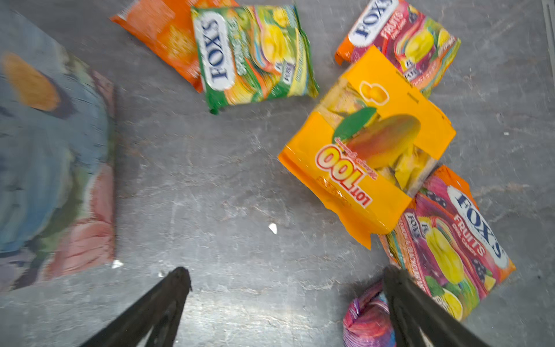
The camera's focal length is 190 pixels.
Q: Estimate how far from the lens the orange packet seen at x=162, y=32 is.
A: Around 25.0 cm
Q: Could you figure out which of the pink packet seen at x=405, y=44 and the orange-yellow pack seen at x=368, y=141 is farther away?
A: The pink packet
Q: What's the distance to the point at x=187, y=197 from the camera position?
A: Around 24.0 cm
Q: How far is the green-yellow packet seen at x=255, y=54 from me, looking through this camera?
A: Around 24.2 cm
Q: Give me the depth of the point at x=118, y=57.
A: Around 26.4 cm
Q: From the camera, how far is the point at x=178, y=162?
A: Around 24.6 cm
